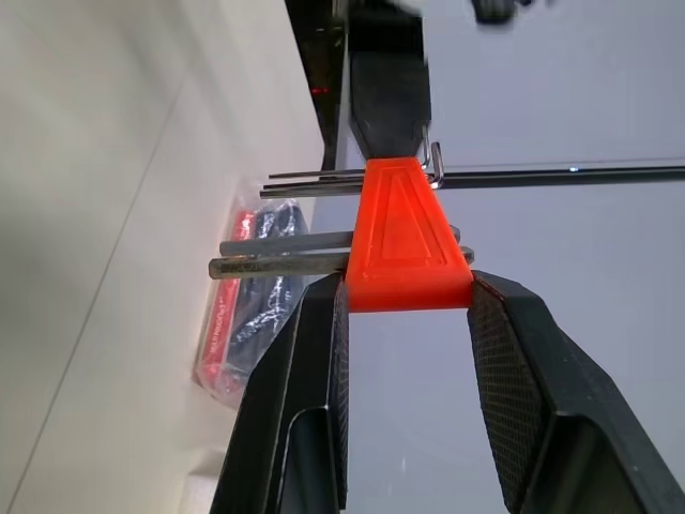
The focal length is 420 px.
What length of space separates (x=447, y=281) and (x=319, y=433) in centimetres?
4.3

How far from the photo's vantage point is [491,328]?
0.255 feet

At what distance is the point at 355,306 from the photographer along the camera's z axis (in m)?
0.093

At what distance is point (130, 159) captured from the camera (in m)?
0.284

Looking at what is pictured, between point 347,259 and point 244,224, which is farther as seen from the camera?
point 244,224

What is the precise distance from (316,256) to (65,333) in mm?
186

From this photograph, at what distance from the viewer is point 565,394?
2.37 inches

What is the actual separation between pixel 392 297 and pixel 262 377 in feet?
0.119

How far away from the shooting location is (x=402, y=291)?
0.300ft

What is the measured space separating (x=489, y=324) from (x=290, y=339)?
1.46 inches

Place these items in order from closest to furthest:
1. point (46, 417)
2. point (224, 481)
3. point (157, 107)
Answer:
point (224, 481) → point (46, 417) → point (157, 107)

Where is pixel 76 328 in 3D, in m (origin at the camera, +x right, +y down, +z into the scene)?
(-0.143, 0.040, 0.234)

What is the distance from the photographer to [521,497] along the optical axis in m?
0.065

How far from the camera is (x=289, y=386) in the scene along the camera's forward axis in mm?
63

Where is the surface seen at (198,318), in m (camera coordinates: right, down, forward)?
(-0.112, 0.051, 0.346)

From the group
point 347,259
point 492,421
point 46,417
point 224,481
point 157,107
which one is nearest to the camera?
point 224,481

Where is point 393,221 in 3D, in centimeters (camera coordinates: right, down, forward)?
(1.4, -0.9, 10.5)

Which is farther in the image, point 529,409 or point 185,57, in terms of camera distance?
point 185,57

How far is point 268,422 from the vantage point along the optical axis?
0.194 feet

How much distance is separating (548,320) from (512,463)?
0.93 inches

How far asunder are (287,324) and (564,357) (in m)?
0.045

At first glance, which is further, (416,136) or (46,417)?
(46,417)

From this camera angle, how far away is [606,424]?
57 millimetres
